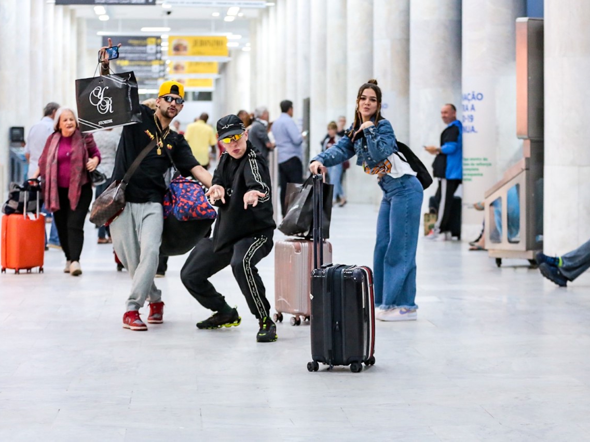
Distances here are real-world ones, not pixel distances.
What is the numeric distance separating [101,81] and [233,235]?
4.47ft

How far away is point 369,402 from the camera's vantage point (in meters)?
5.18

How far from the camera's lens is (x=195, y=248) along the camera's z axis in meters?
7.28

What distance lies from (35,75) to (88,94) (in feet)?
96.1

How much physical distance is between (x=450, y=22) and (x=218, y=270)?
35.5ft

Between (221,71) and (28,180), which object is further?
(221,71)

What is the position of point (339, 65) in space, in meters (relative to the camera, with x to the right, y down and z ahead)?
(1.10, -3.85, 26.95)

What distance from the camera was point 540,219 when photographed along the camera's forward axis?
37.6 feet

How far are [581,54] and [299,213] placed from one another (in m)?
4.38

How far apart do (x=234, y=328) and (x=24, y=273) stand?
3989 millimetres

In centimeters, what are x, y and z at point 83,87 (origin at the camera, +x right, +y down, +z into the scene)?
(-141, -89, 723)

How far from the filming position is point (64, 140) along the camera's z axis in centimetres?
1043

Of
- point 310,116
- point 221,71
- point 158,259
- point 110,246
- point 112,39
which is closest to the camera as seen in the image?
point 158,259

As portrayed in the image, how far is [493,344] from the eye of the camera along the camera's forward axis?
6832mm

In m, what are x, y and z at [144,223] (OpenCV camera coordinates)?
(-1.00, 0.02, 7.25)

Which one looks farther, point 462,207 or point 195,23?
point 195,23

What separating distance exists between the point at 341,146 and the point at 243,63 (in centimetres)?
5877

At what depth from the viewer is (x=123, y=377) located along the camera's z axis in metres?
5.75

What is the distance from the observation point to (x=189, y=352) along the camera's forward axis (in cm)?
653

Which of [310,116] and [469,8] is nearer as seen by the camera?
[469,8]

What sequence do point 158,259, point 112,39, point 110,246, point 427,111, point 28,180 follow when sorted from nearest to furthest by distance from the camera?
1. point 158,259
2. point 28,180
3. point 110,246
4. point 427,111
5. point 112,39

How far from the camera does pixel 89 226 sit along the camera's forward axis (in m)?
17.1

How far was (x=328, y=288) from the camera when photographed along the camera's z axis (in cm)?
587
